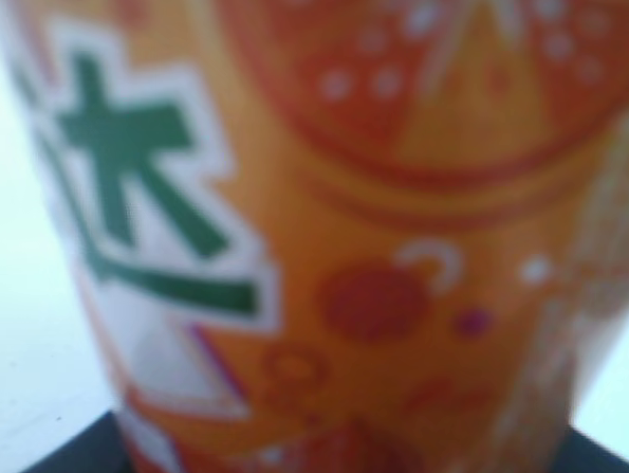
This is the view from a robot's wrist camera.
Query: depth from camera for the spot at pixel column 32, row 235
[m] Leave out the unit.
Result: 0.260
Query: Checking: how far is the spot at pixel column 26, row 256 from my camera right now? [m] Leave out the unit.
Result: 0.247
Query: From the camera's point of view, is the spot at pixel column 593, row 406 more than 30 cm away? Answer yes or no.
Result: no
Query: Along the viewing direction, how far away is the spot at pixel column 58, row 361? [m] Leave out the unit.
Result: 0.196
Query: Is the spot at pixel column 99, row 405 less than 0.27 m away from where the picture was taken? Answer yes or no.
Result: yes
